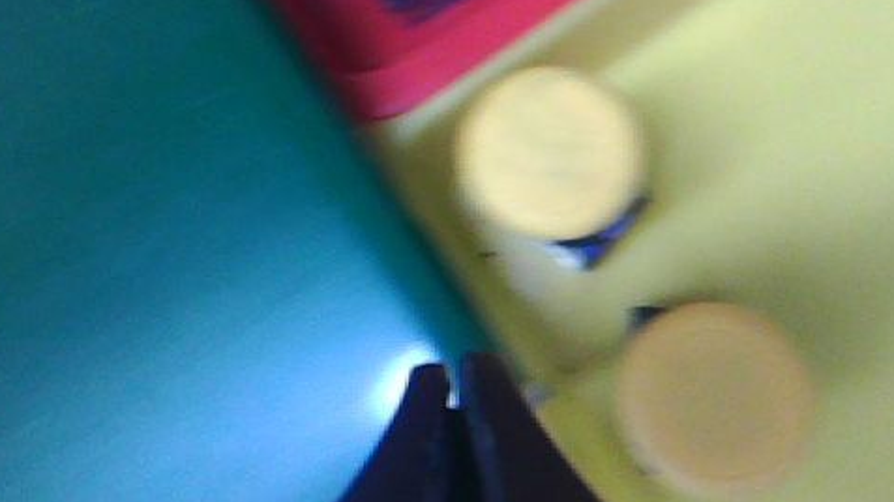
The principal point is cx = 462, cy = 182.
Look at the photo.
Determine the 3D coordinates of the yellow button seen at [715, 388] in the camera frame, defined as x right, y down, z forward, and express them in millimeters.
(51, 41, 184)
